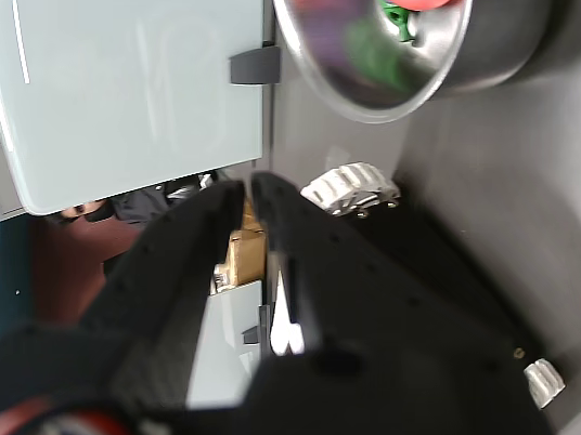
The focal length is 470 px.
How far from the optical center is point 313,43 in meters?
0.335

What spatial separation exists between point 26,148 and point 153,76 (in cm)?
18.7

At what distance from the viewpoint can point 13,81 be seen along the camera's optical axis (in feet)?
1.478

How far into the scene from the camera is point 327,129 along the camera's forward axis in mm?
511

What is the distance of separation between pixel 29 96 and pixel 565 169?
54.5cm

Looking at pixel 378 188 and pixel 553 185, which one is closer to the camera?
pixel 553 185

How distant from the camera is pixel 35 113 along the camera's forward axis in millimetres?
486

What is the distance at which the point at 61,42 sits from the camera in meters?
0.454

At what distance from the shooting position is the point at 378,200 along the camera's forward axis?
0.394 meters

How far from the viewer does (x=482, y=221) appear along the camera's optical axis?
0.338 m

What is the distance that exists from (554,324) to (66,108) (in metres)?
0.554

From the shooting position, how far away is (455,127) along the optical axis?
0.339m

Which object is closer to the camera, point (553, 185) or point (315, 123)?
point (553, 185)

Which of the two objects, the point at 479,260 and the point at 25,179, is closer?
the point at 479,260

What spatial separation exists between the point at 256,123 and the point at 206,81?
103 mm

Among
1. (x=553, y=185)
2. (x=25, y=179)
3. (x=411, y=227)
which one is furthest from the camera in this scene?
(x=25, y=179)

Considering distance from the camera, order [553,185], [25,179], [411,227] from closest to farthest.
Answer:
[553,185]
[411,227]
[25,179]

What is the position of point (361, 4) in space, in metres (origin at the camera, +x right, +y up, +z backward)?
(0.059, 0.173, -0.344)

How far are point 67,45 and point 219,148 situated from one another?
0.261 meters

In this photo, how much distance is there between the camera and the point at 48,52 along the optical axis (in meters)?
0.453

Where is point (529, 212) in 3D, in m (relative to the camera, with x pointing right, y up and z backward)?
(0.167, 0.004, -0.291)

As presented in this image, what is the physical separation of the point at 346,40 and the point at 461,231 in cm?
17.8

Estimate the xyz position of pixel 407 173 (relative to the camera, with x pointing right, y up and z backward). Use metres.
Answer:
(0.104, 0.039, -0.409)
